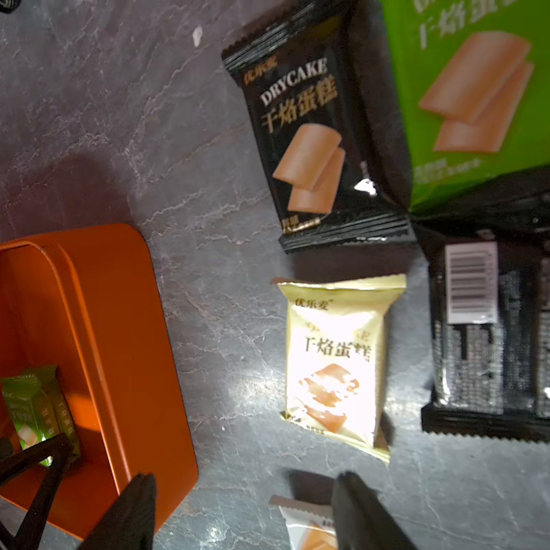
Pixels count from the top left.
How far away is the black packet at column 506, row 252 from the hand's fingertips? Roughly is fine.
11 cm.
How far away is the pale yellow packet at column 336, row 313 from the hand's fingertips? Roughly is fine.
8 cm.
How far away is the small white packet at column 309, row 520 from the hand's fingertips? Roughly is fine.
11 cm.
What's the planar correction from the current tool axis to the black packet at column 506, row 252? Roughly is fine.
9 cm right / 5 cm up.
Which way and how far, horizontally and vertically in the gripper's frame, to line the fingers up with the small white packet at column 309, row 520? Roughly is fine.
4 cm right / 9 cm down.
